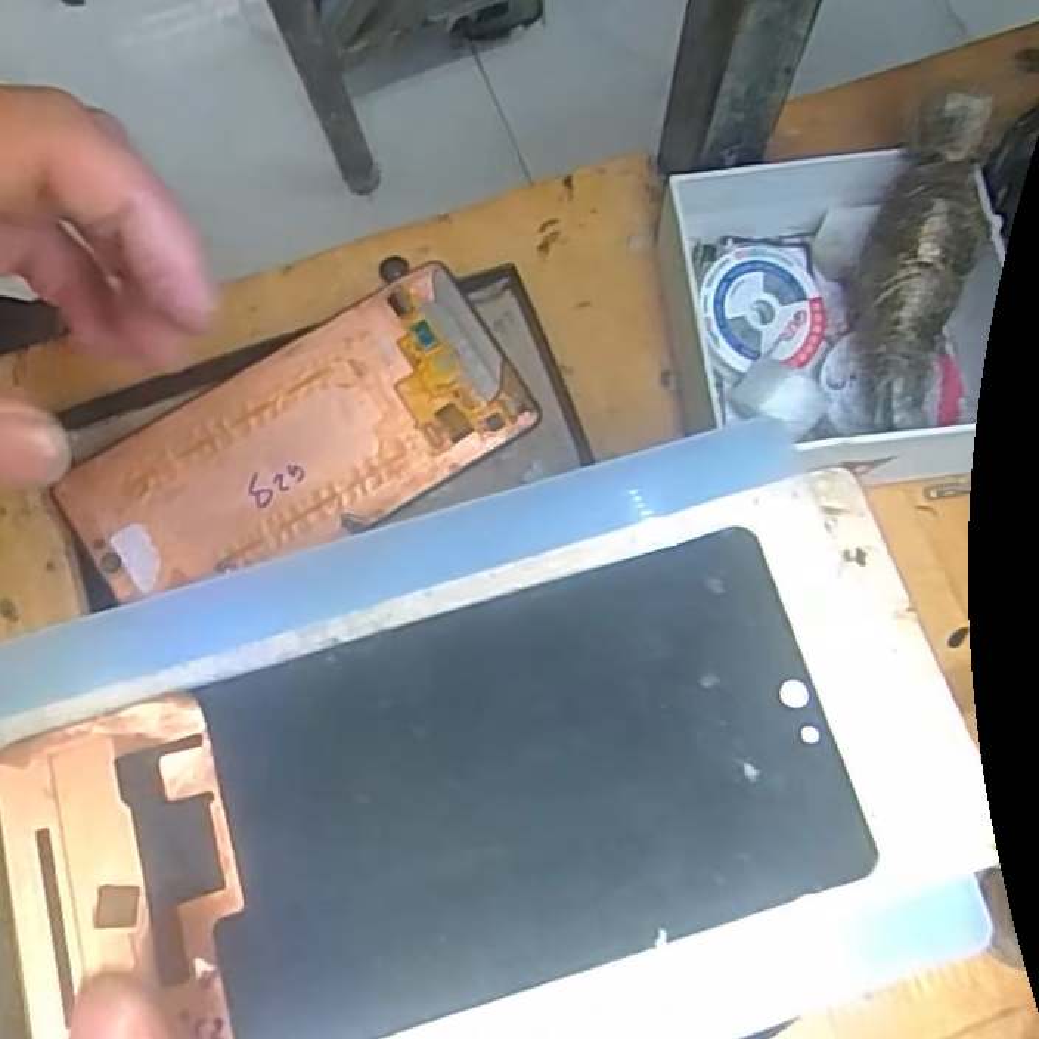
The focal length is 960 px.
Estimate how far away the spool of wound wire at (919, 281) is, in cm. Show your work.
Edge pixels: (977, 91), (868, 426)
Real span ≈ 11.0 cm
Span in pixels = √((977 − 868)² + (426 − 91)²) = 352 px
Depth = focal length × real span ÷ span in pixels = 960 × 11.0 ÷ 352 = 30.0 cm
